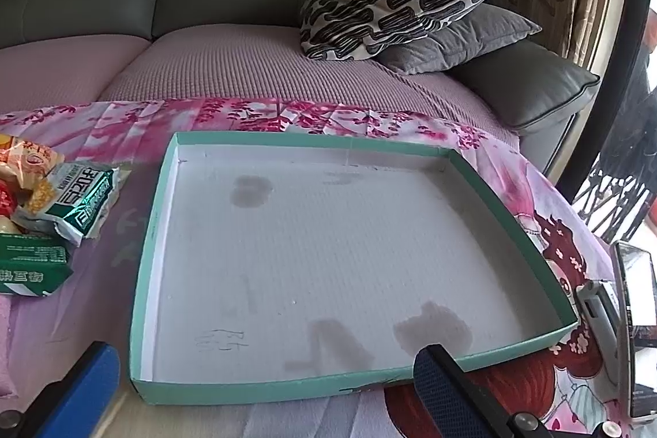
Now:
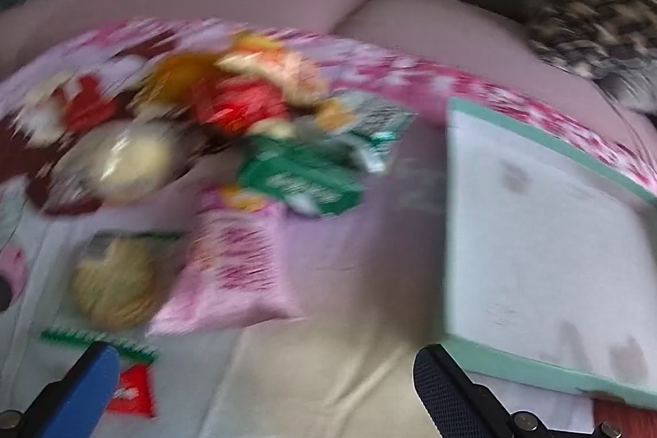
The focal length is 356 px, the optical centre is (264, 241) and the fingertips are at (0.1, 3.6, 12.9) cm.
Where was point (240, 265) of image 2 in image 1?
out of view
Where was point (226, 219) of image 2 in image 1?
out of view
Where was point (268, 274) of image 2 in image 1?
out of view
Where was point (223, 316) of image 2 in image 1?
out of view
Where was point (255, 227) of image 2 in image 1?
out of view
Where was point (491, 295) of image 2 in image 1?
[209, 323]
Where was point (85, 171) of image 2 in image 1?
out of view
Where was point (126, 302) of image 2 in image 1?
out of view
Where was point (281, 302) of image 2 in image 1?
out of view
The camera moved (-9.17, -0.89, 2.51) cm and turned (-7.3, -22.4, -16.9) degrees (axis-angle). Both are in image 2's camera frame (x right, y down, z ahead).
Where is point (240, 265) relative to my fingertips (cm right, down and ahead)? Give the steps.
Same point in image 1: out of view, so can't triangulate
Depth ≈ 15.7 cm
Right of the camera = (x - centre x) * depth / focal length = (240 - 264) * 15.7 / 356 = -1.1 cm
Down from the camera = (y - centre y) * depth / focal length = (265 - 241) * 15.7 / 356 = 1.1 cm
From the fingertips = (right, down, depth) - fingertips = (-1.1, 1.1, 15.7) - (0.1, 3.6, 12.9) = (-1.2, -2.5, 2.8) cm
If I closed now, would that point be between the fingertips? no
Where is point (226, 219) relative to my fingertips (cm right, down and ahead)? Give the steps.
Same point in image 1: out of view, so can't triangulate
Depth ≈ 17.4 cm
Right of the camera = (x - centre x) * depth / focal length = (226 - 264) * 17.4 / 356 = -1.9 cm
Down from the camera = (y - centre y) * depth / focal length = (219 - 241) * 17.4 / 356 = -1.1 cm
From the fingertips = (right, down, depth) - fingertips = (-1.9, -1.1, 17.4) - (0.1, 3.6, 12.9) = (-2.0, -4.7, 4.5) cm
If I closed now, would that point be between the fingertips? no
